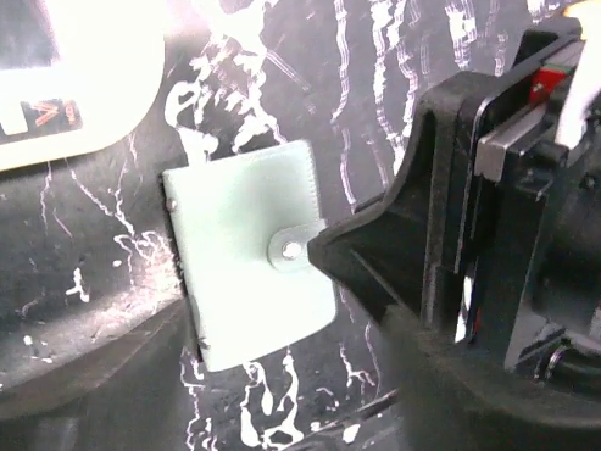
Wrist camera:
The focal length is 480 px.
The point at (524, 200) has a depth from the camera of 113 mm.
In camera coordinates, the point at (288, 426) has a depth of 285 mm.
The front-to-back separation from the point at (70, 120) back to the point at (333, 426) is 100 mm.
